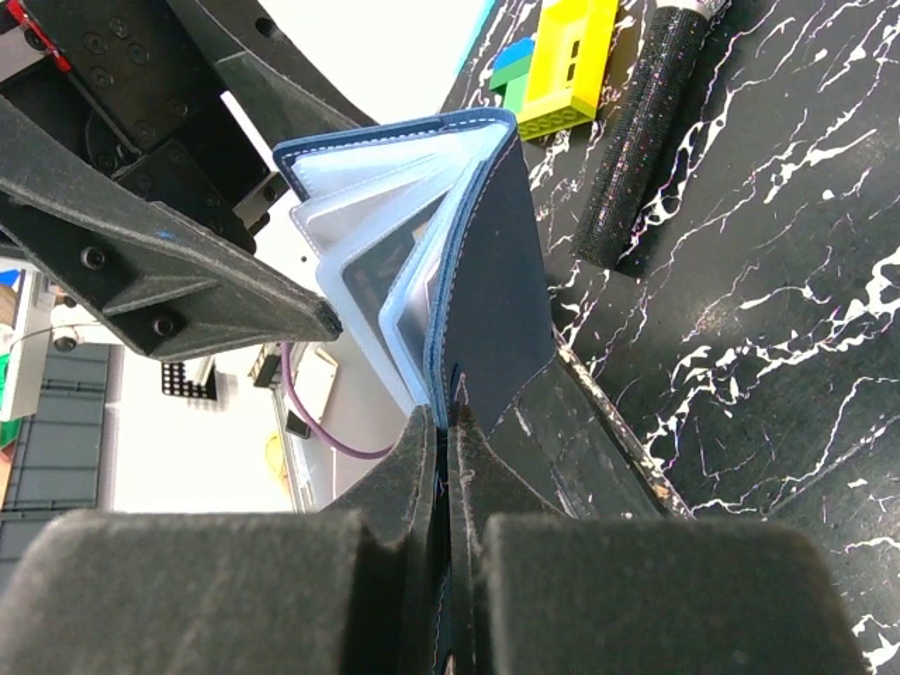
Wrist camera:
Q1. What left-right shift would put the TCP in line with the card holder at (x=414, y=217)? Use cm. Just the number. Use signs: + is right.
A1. -0.8

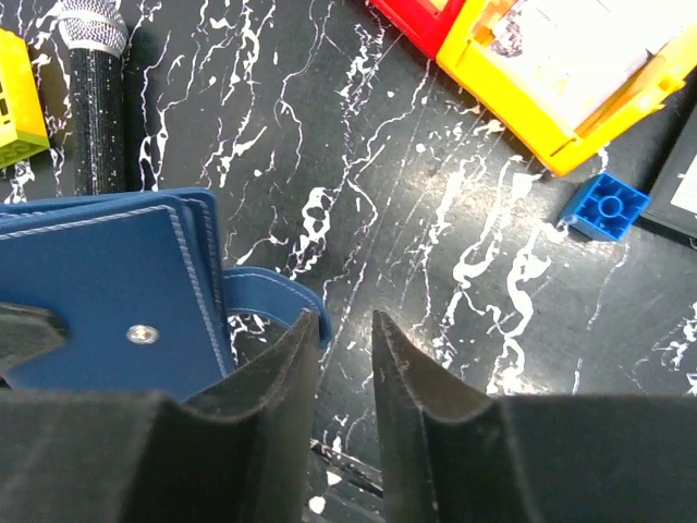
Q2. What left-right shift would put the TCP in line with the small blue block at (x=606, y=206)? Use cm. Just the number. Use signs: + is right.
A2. +16.8

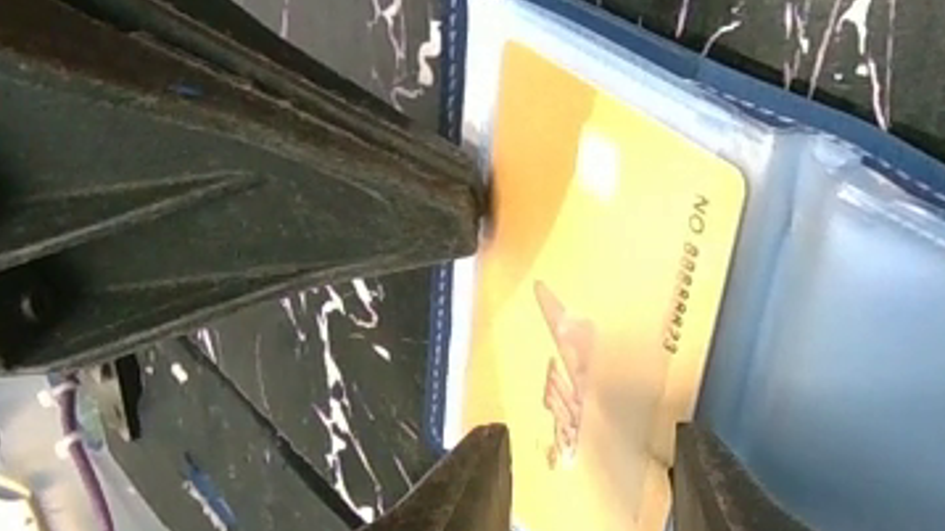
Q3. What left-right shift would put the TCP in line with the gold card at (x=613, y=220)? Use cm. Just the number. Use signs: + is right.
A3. +0.3

